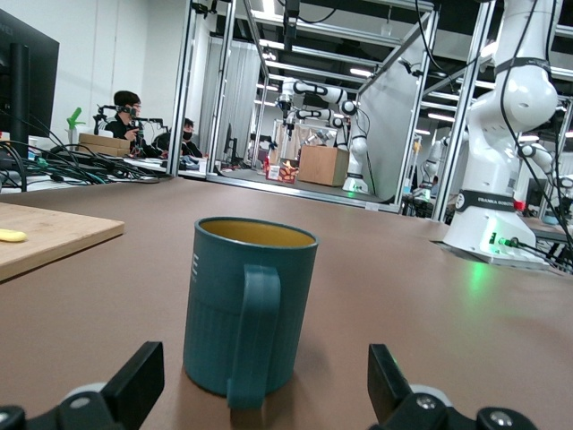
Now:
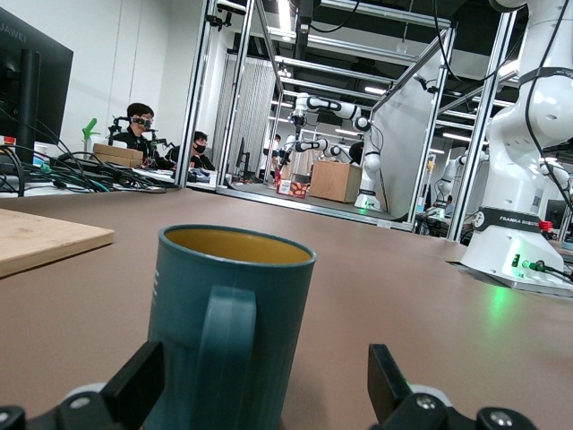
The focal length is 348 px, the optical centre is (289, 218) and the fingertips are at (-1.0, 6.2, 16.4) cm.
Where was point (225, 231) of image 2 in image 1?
[243, 221]
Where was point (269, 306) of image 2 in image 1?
[286, 280]
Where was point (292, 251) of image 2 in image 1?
[298, 236]
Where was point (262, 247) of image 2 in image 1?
[274, 234]
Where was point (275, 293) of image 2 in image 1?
[289, 270]
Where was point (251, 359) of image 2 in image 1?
[277, 318]
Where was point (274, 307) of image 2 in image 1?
[289, 281]
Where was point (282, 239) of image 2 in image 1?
[289, 227]
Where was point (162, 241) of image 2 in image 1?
[198, 230]
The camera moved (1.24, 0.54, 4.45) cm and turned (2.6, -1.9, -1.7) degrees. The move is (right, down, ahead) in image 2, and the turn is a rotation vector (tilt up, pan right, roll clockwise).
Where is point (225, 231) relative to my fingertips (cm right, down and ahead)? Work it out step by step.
In image 1: (243, 221)
Lens distortion: small
With the camera's turn undone = (243, 221) rotated by (-2.6, 1.9, 1.7) degrees = (254, 236)
Parallax in x = 254 - 225 = 29 px
Pixels from centre = 254 - 289 = -35 px
Depth = (focal length · move right - pixels from centre · move ahead) / parallax = (348 · 1.24 - (-35) · 4.45) / 29 = (431.52 - (-155.75)) / 29 = 587.27 / 29 = 20.3 cm
Right of the camera = (x - centre x) · depth / focal length = (225 - 289) · 20.3 / 348 = -3.7 cm
Down from the camera = (y - centre y) · depth / focal length = (231 - 218) · 20.3 / 348 = 0.8 cm
Offset = (right, down, depth) - fingertips = (-3.7, 0.8, 20.3) - (-1.0, 6.2, 16.4) = (-2.7, -5.4, 3.9) cm
Would closing now pinch that exact spot? no
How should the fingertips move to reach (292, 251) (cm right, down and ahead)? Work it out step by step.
In image 1: (298, 236)
Lens distortion: small
With the camera's turn undone = (298, 236) rotated by (-2.6, 1.9, 1.7) degrees = (309, 252)
Parallax in x = 309 - 292 = 17 px
Pixels from centre = 309 - 289 = 20 px
Depth = (focal length · move right - pixels from centre · move ahead) / parallax = (348 · 1.24 - 20 · 4.45) / 17 = (431.52 - 89) / 17 = 342.52 / 17 = 20.1 cm
Right of the camera = (x - centre x) · depth / focal length = (292 - 289) · 20.1 / 348 = 0.2 cm
Down from the camera = (y - centre y) · depth / focal length = (251 - 218) · 20.1 / 348 = 1.9 cm
Offset = (right, down, depth) - fingertips = (0.2, 1.9, 20.1) - (-1.0, 6.2, 16.4) = (1.2, -4.3, 3.7) cm
Would closing now pinch that exact spot? no
